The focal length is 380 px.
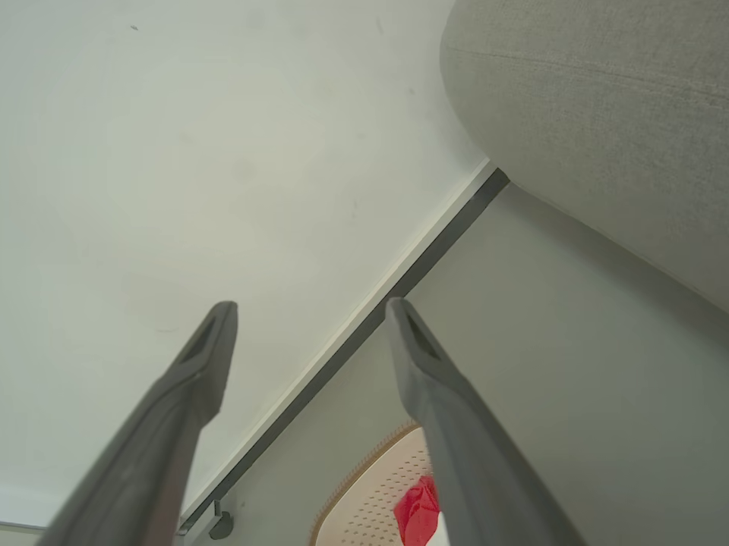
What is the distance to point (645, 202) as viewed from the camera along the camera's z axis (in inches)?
10.59

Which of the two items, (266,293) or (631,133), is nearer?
(631,133)

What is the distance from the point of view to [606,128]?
0.26m

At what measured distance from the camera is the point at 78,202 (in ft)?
1.50

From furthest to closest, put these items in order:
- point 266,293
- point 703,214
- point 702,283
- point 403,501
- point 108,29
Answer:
point 266,293 > point 403,501 > point 108,29 > point 702,283 > point 703,214

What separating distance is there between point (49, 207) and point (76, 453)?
1.722 ft

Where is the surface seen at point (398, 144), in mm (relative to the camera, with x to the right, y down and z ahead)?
(50, -197, 578)

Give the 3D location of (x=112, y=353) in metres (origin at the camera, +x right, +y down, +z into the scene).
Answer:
(-0.427, 0.137, 0.588)

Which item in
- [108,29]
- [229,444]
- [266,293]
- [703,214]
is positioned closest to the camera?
[703,214]

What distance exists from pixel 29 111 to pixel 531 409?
710 millimetres

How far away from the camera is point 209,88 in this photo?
1.462 ft

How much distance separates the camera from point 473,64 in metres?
0.36

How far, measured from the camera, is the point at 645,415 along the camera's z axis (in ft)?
1.34

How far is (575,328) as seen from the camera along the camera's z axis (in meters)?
0.49

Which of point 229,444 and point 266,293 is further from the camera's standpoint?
point 229,444

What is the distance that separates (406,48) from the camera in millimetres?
509

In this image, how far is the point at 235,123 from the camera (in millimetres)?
478

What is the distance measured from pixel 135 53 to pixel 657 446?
70.2 cm

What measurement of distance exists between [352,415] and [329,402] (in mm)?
74

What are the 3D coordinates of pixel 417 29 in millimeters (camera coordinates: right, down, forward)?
(70, -326, 500)

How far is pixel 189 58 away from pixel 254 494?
849 millimetres

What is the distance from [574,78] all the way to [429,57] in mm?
317

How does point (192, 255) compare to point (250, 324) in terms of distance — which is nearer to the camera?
point (192, 255)
